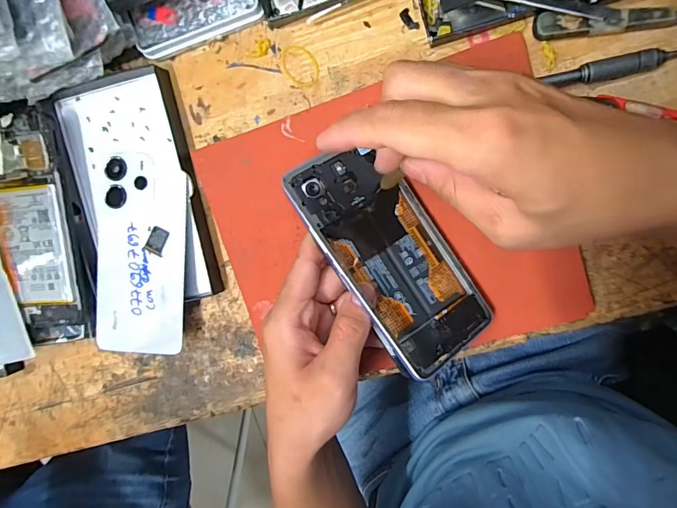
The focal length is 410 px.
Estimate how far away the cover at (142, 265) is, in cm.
32.3
